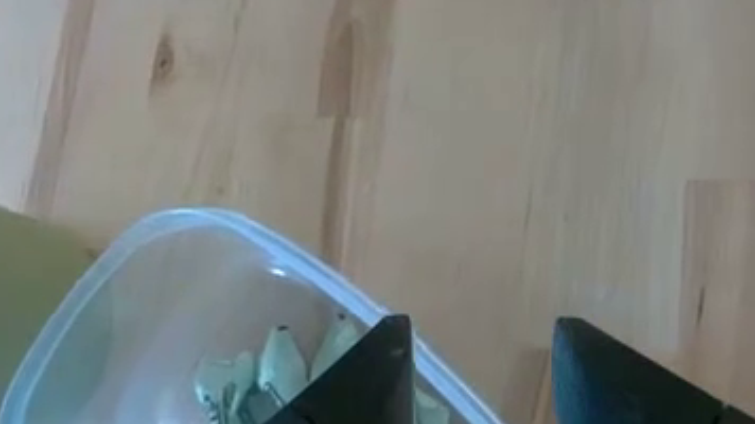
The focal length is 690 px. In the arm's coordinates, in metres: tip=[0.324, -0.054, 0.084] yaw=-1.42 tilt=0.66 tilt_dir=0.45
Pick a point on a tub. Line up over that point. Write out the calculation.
Tub: at (88, 380)
Spot straight below the gripper: (528, 377)
Offset right in the picture ≈ -0.136 m
Offset up in the picture ≈ 0.001 m
Picture right, in the arm's axes = (cos(yaw), sin(yaw)) = (cos(-1.42), sin(-1.42)) = (0.150, -0.989)
Picture up, in the arm's axes = (-sin(yaw), cos(yaw)) = (0.989, 0.150)
Move = offset right × picture right + offset up × picture up = -0.136 × (0.150, -0.989) + 0.001 × (0.989, 0.150) = (-0.019, 0.135) m
New position = tip + move = (0.324, -0.054) + (-0.019, 0.135) = (0.305, 0.081) m
Distance to move = √((-0.019)² + 0.135²) = 0.136 m
Lined up already (within 0.02 m)? 0.136 ≥ 0.02, so no
